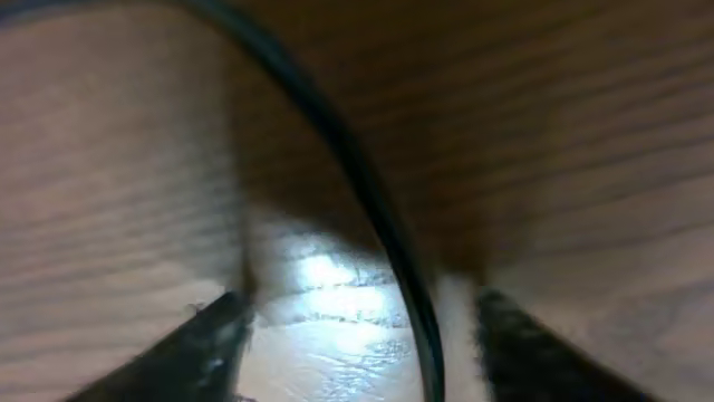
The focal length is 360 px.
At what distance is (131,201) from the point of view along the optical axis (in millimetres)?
92

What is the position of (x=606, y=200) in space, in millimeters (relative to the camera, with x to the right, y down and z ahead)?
(61, 0, 86)

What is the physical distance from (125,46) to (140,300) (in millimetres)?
68

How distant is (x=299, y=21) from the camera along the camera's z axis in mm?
75

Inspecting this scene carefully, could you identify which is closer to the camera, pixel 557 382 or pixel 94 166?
pixel 557 382

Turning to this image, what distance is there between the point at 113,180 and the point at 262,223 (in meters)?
0.04

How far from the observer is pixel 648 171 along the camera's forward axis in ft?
0.27

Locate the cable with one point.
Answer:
[374, 218]

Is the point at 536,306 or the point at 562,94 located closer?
the point at 562,94

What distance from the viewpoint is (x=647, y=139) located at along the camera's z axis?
0.265 ft

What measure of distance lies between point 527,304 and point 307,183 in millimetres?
68

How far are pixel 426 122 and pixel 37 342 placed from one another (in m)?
0.13

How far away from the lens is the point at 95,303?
0.10 meters

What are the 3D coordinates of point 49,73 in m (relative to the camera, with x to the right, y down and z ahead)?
(-0.069, -0.028, 0.081)

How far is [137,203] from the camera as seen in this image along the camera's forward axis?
0.09 metres

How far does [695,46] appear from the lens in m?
0.07

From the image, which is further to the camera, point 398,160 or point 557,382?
point 398,160

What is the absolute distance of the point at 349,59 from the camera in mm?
77
